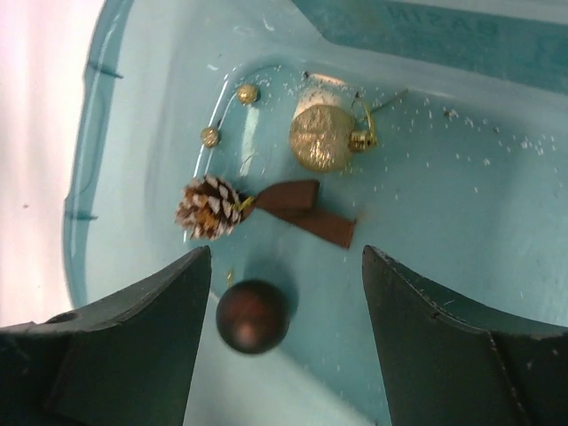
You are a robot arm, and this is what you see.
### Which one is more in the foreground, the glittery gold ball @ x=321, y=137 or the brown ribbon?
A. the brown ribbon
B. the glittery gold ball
B

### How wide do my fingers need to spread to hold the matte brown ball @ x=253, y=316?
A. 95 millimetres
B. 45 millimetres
B

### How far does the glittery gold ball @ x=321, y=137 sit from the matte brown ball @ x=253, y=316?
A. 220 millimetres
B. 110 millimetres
B

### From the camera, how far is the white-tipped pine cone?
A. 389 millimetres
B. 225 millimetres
B

